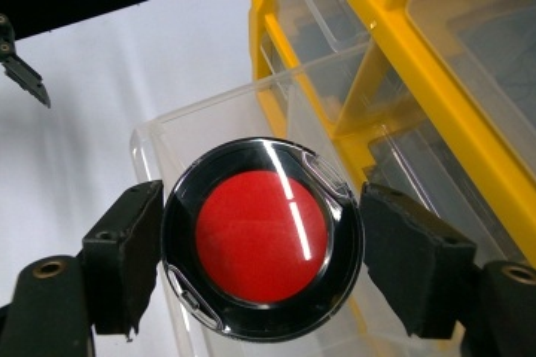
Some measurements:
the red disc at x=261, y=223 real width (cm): 3.8
